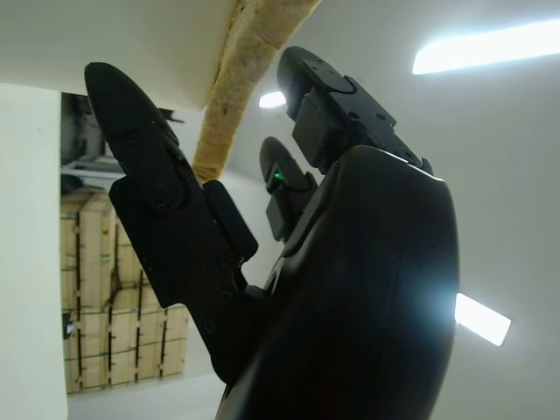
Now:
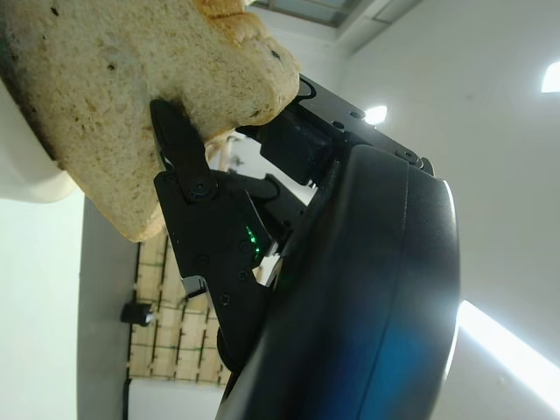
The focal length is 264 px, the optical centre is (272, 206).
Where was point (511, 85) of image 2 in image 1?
[390, 70]
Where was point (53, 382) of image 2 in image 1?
[49, 367]
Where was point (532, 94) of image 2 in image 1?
[405, 77]
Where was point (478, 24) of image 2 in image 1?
[362, 16]
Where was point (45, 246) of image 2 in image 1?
[36, 213]
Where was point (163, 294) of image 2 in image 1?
[82, 300]
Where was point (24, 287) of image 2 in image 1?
[25, 256]
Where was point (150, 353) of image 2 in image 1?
[75, 366]
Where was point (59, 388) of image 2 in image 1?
[53, 374]
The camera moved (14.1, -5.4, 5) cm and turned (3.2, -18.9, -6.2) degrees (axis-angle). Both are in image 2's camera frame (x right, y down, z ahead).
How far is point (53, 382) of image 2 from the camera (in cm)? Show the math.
In image 1: (49, 367)
Lens distortion: too large to triangulate
Depth ≈ 43.1 cm
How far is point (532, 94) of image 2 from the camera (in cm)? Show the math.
In image 1: (405, 77)
Lens distortion: too large to triangulate
Depth ≈ 166.9 cm
